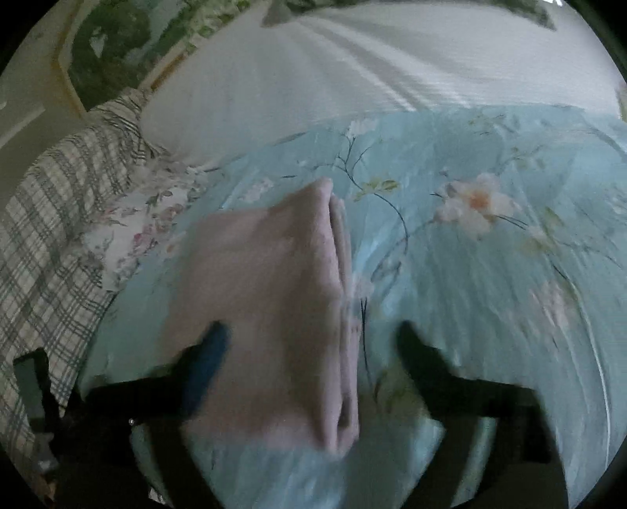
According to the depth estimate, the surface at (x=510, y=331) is 12.4 cm from the camera.
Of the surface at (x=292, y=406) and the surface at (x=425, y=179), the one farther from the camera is the surface at (x=425, y=179).
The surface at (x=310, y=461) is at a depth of 13.3 cm.
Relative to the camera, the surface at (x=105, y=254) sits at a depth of 46.0 cm.
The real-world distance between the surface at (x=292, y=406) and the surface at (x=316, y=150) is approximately 42.6 cm.
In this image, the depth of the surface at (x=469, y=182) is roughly 24.6 cm.
